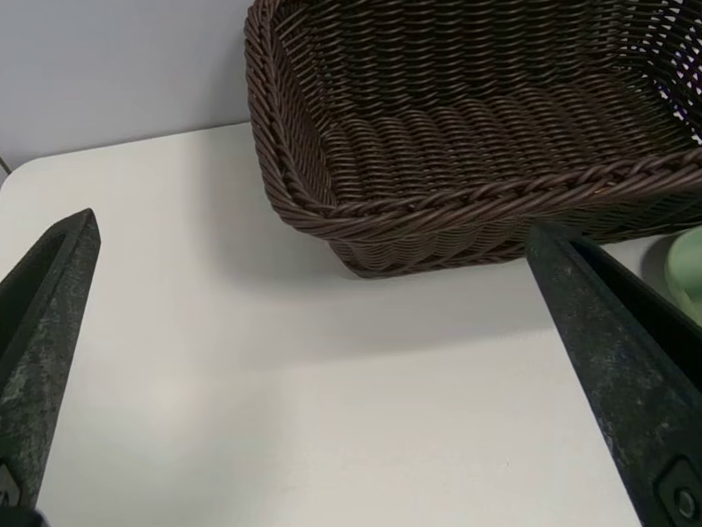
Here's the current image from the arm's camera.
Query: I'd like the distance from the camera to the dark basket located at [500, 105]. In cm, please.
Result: The depth is 42.1 centimeters.
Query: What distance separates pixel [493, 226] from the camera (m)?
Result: I'd estimate 0.300 meters.
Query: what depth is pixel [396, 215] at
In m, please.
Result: 0.255 meters or so.
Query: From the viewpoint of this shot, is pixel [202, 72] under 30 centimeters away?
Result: no
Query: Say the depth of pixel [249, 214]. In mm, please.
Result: Pixel [249, 214] sits about 391 millimeters away.
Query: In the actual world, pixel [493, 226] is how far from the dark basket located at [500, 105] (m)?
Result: They're about 0.156 meters apart.
